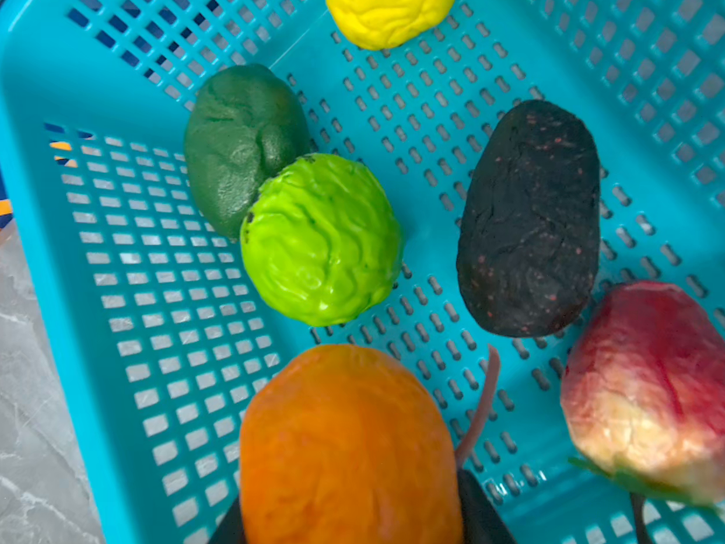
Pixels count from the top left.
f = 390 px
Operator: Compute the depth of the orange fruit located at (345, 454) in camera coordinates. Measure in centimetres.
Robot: About 6.9 centimetres.
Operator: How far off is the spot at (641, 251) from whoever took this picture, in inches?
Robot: Approximately 6.7 inches.
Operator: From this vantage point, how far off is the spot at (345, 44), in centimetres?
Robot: Estimated at 23.4 centimetres.
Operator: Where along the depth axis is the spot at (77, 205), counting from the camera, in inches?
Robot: Around 7.1 inches.
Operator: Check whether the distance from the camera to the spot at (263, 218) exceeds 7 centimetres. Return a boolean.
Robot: True
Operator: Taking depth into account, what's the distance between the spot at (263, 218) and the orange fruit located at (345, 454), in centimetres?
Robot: Best guess: 11.4 centimetres.
